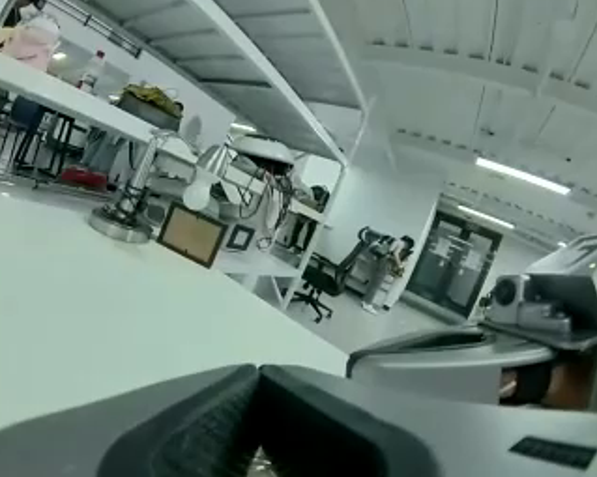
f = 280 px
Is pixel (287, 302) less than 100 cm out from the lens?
No.
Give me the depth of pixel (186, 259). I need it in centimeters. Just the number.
61.0
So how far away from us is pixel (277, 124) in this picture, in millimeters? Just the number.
1572
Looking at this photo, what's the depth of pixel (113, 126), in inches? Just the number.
22.1
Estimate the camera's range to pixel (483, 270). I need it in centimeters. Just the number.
459.0
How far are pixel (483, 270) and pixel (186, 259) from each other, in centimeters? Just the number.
530.9
